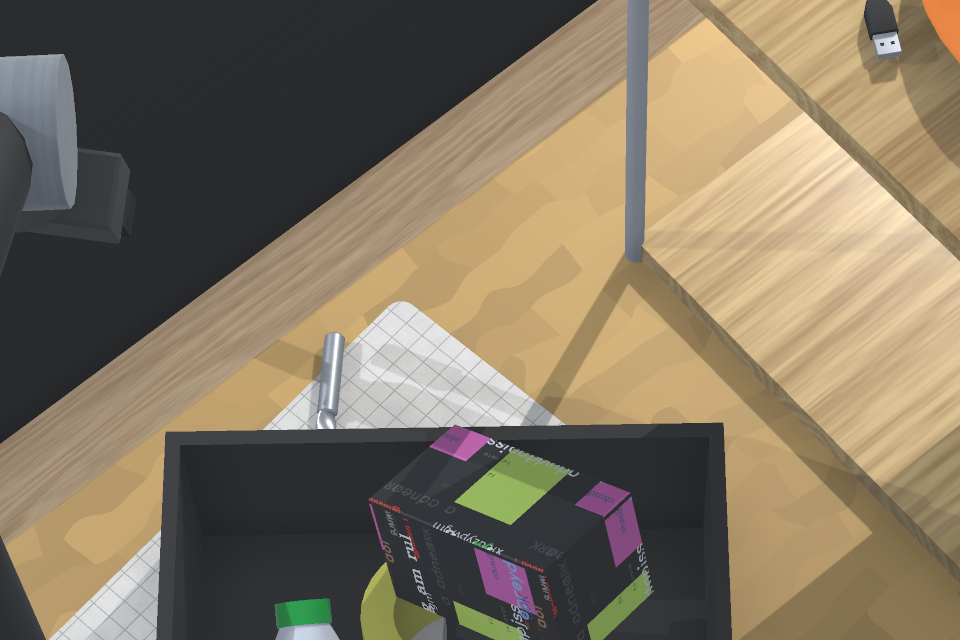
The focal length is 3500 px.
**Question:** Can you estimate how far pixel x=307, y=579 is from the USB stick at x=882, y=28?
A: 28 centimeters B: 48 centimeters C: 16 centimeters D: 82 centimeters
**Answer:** B

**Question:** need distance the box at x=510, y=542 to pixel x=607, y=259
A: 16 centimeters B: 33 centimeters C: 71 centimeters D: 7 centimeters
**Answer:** B

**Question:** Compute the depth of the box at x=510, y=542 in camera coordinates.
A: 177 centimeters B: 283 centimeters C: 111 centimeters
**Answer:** A

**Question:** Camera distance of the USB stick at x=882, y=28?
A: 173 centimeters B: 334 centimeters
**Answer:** A

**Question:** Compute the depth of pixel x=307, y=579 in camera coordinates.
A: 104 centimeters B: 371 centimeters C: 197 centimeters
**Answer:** C

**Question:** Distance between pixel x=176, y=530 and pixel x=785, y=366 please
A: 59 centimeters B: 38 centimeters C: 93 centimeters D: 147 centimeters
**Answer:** B

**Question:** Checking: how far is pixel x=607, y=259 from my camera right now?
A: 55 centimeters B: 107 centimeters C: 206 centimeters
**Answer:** C

